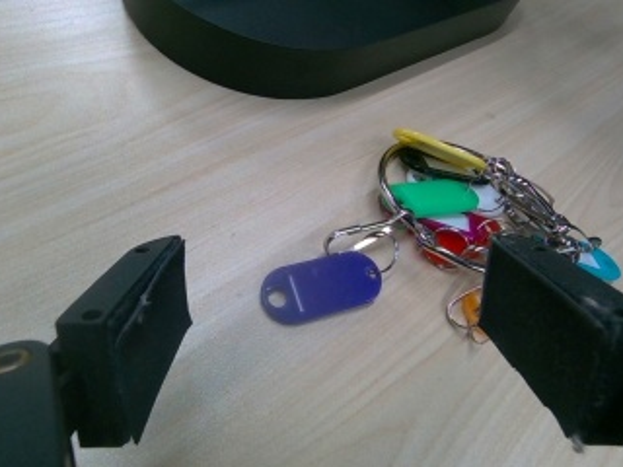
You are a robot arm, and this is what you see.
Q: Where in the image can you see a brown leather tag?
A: I don't see a brown leather tag.
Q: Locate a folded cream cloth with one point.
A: I'd need a view that shows the folded cream cloth, and this one doesn't.
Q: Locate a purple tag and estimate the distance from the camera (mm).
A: (322, 285), 156 mm
